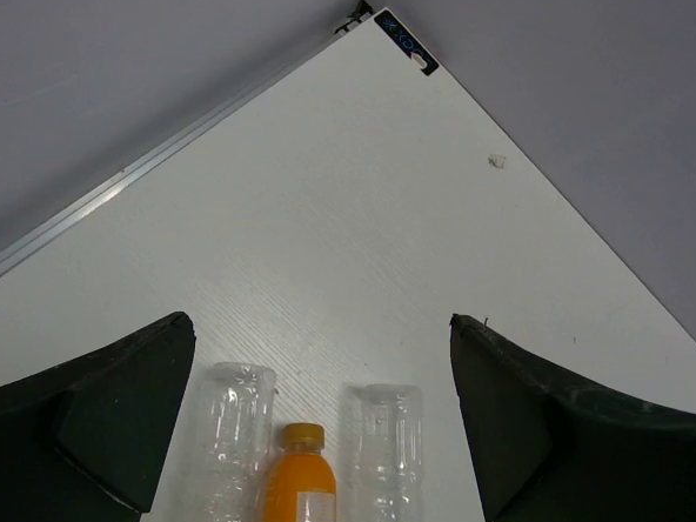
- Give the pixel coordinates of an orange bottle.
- (299, 496)
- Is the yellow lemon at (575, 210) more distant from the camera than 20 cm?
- Not visible
